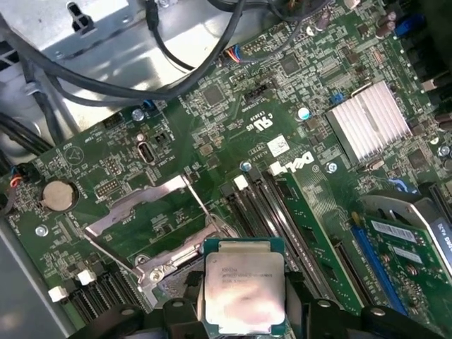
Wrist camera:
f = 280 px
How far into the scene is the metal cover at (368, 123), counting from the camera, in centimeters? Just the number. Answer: 19.2
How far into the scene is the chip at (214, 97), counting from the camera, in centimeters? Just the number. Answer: 19.4
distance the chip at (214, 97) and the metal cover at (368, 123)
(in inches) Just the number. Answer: 4.2
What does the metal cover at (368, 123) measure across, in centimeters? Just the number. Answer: 4.6
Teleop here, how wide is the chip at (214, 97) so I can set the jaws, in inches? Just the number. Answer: 0.5
